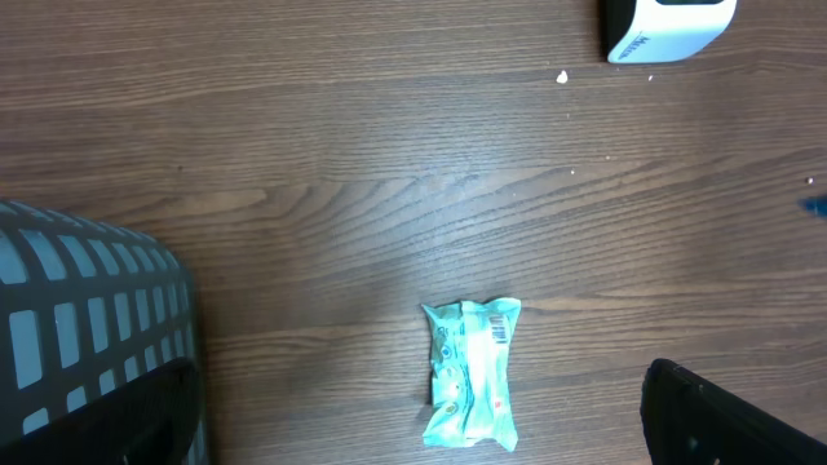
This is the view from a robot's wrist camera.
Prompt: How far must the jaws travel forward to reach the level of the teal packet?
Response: Around 21.2 centimeters to go.

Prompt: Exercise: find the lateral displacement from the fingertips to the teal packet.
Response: Just about 4.8 centimeters right.

